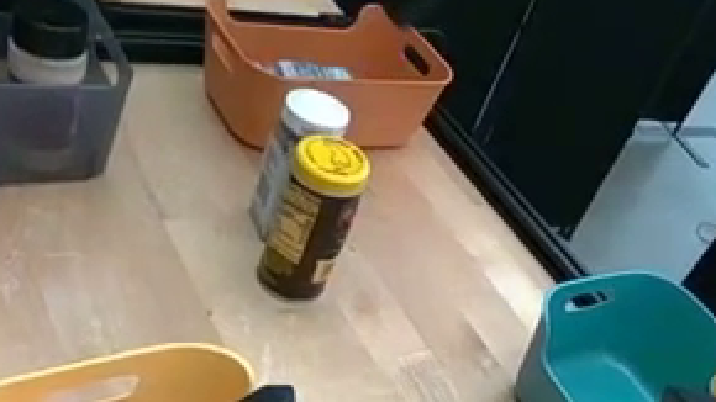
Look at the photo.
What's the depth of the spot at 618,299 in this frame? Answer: 0.563 metres
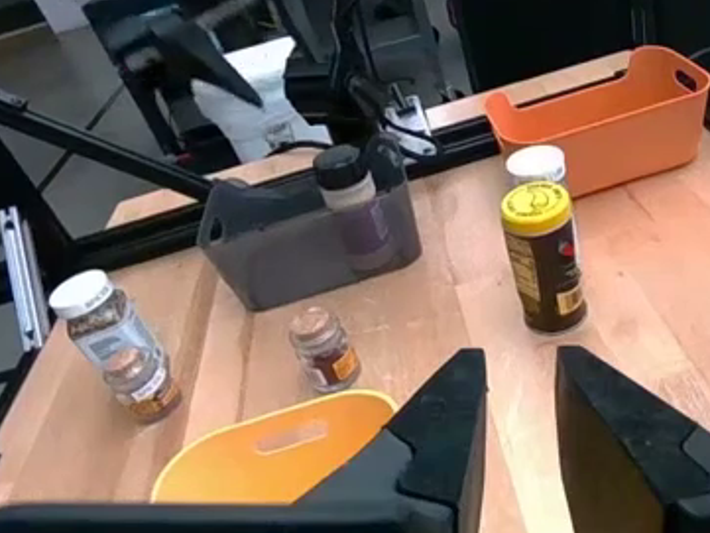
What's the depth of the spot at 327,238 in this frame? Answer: 0.574 metres
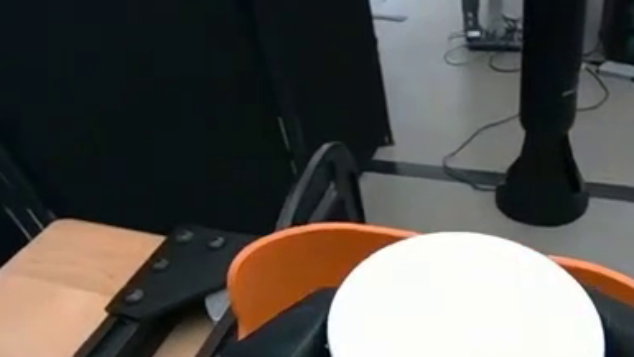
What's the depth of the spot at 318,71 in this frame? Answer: 1.364 metres
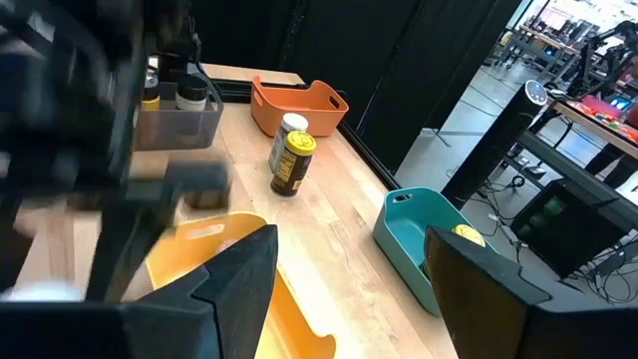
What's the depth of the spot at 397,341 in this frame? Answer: 0.425 metres
